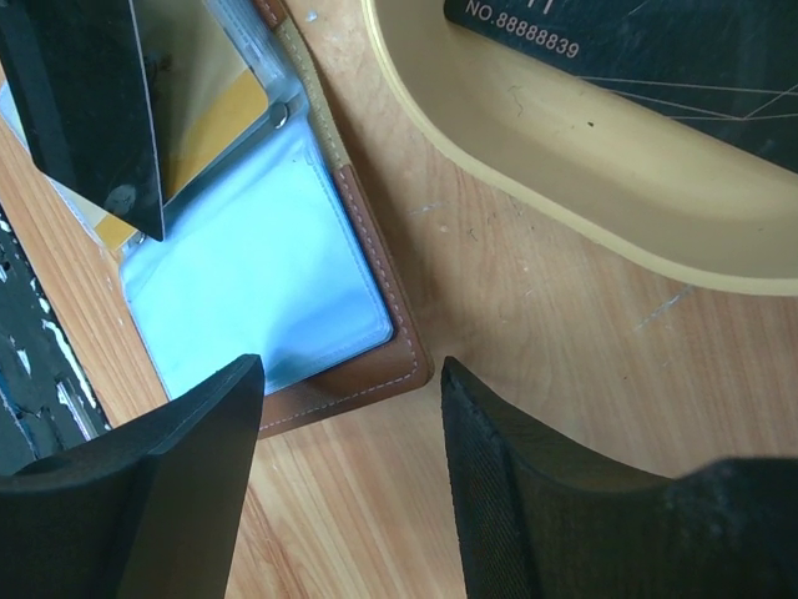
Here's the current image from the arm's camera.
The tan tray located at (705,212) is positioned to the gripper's right.
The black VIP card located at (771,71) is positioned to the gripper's right.
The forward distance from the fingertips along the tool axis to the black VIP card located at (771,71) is 0.9 cm.
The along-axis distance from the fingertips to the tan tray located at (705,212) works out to 0.6 cm.
